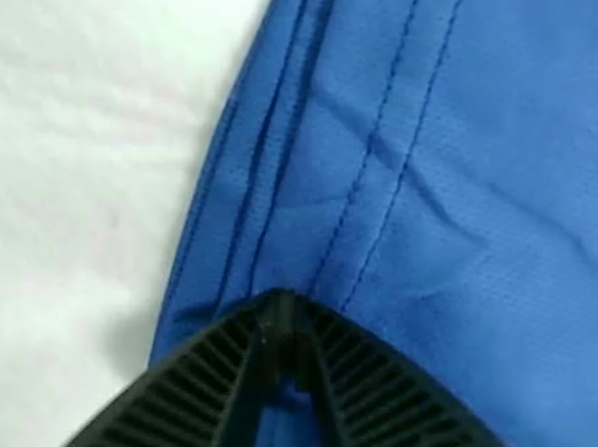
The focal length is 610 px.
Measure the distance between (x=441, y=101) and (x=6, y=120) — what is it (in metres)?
0.08

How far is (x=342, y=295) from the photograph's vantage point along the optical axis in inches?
4.64

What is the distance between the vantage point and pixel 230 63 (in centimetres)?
10.8

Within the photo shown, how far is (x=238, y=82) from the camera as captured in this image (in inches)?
4.22

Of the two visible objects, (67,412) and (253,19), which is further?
(67,412)

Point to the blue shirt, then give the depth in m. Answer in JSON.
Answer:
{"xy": [540, 167], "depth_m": 0.112}

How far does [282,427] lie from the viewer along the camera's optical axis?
0.13 metres

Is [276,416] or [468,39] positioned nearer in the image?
[468,39]

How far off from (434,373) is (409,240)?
0.101 ft

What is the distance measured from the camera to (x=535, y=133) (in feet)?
0.36

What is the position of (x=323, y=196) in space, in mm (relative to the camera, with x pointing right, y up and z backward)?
(4, 5, -111)

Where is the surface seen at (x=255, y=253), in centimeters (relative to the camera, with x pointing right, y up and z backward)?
(-0.8, -0.6, -11.6)

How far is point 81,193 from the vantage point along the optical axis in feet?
0.38

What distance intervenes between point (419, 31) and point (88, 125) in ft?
0.20

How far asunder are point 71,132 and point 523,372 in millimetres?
100

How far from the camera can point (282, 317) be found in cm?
11.4

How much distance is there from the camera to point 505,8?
0.338 ft
